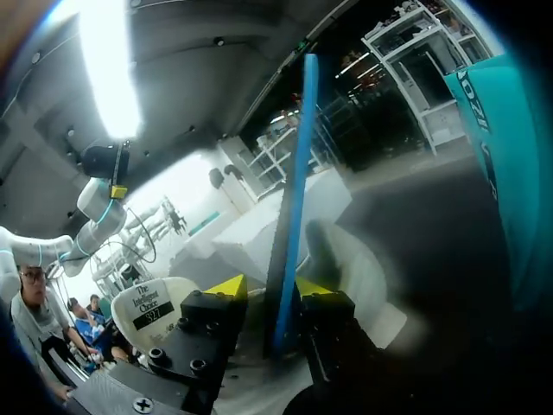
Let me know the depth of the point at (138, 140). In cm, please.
318.1

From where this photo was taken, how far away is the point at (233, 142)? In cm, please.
520.0

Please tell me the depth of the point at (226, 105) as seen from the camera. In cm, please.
391.3

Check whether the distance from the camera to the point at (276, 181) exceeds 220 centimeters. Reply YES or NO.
YES

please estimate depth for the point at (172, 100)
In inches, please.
110.2

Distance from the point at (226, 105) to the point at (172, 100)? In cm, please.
147.7

